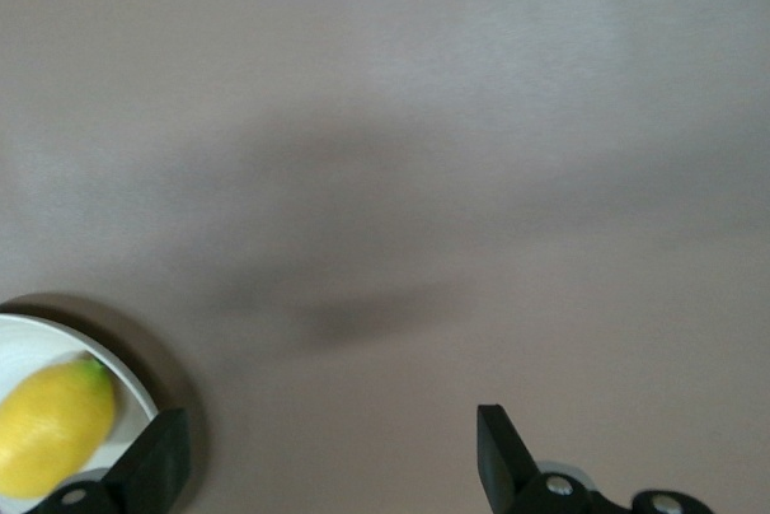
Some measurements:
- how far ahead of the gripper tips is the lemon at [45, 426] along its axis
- 4.5 in
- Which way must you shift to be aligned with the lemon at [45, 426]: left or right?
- Left
